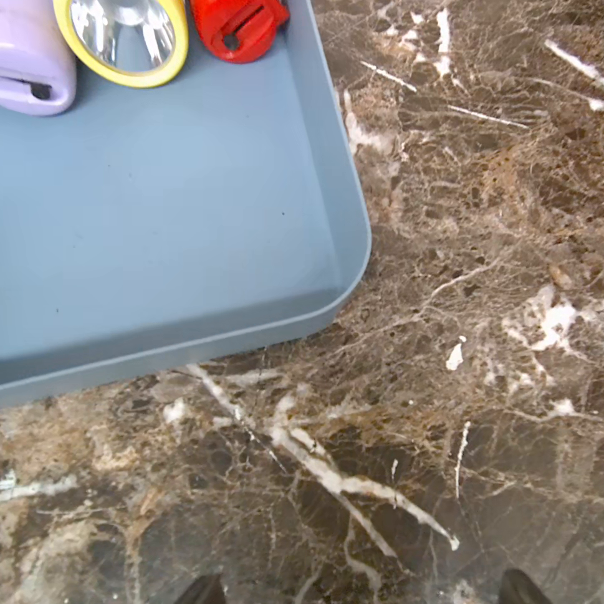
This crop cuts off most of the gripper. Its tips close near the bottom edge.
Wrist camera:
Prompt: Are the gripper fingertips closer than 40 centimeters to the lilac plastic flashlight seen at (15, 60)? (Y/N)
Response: Y

